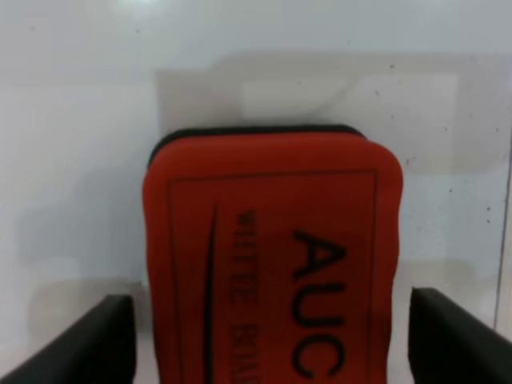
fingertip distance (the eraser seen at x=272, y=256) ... 1.7 centimeters
